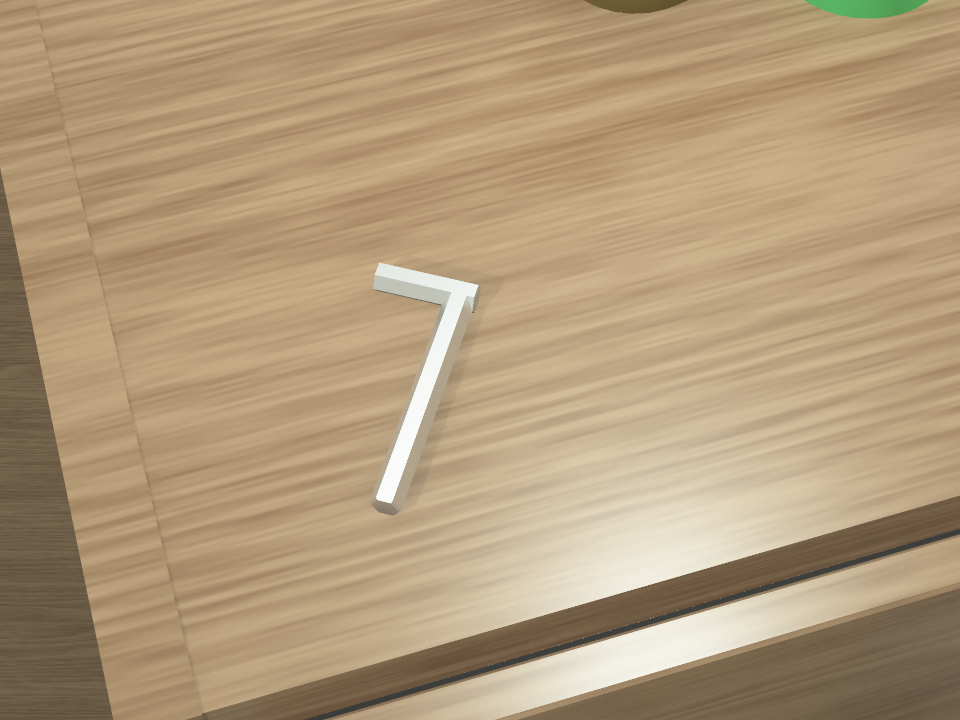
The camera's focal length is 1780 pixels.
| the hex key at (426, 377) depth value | 38.4 cm |
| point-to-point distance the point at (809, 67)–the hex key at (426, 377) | 13.4 cm |
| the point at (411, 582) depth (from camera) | 36.4 cm |
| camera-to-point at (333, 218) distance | 41.7 cm |
